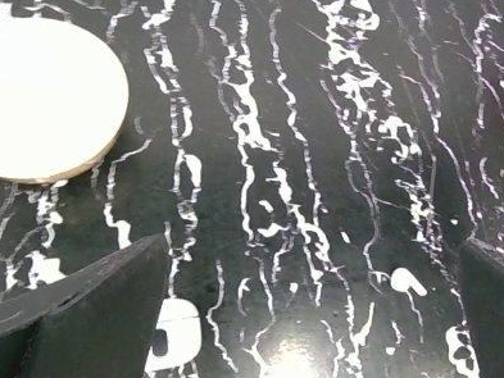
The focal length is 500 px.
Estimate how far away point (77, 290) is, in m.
0.097
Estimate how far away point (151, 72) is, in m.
0.414
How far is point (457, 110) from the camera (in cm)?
47.9
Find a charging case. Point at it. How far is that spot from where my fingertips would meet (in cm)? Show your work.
Where the fingertips would meet: at (310, 246), depth: about 14.9 cm
Charging case: at (177, 333), depth: about 33.4 cm
Forward = object depth - fingertip depth = 33.4 - 14.9 = 18.5 cm
Right of the fingertips: about -9.2 cm
Down from the fingertips: about 8.3 cm
Distance = sqrt(forward^2 + right^2 + down^2) = sqrt(18.5^2 + (-9.2)^2 + 8.3^2) = 22.3 cm
